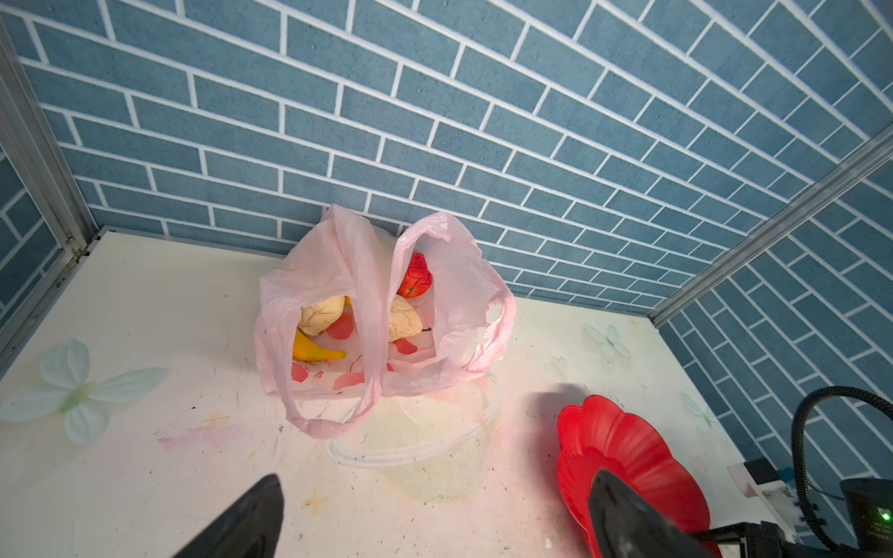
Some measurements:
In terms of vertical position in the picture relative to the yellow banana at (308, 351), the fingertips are further down.
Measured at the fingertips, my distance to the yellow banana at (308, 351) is 14.0 inches.
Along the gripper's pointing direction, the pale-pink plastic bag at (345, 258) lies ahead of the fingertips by 10.9 inches.
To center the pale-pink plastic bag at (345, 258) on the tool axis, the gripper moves 3.8 inches to the left and 1.1 inches down.
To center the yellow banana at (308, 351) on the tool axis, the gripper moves 6.3 inches to the left and 5.8 inches down.
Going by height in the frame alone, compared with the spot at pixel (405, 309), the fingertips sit lower.
